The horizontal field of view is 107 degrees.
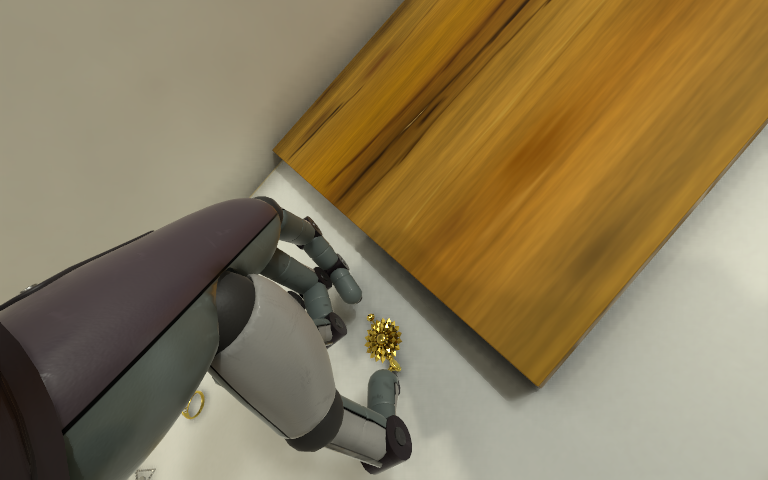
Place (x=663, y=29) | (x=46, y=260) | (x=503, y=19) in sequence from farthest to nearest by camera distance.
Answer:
(x=46, y=260)
(x=503, y=19)
(x=663, y=29)

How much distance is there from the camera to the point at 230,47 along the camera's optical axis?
28.5 cm

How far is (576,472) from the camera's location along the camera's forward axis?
118mm

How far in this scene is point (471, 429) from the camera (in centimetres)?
14.2

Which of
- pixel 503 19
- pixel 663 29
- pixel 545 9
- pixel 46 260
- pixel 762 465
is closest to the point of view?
pixel 762 465

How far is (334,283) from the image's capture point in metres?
0.187

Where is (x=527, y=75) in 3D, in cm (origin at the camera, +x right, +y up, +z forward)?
(10.1, 11.6, 20.3)

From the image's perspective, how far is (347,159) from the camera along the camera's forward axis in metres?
0.266

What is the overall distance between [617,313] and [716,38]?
15.4cm

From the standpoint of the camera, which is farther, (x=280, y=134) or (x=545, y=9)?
(x=280, y=134)

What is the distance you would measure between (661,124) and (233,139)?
0.363 m

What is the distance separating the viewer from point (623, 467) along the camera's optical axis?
0.112 m

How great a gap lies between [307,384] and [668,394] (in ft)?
0.461

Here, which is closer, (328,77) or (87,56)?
(87,56)

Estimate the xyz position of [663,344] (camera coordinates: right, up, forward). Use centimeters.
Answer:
(11.8, -4.4, 12.2)

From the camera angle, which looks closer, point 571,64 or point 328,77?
point 571,64

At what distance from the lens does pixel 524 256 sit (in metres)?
0.149

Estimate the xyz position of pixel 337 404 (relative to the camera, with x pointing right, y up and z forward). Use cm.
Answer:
(-1.7, -5.9, 10.3)

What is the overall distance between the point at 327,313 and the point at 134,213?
28.8 centimetres

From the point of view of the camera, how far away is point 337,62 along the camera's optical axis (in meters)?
0.350

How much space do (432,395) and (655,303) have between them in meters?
0.114

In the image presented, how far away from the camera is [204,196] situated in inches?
13.28

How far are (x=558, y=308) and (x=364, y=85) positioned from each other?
0.939 feet
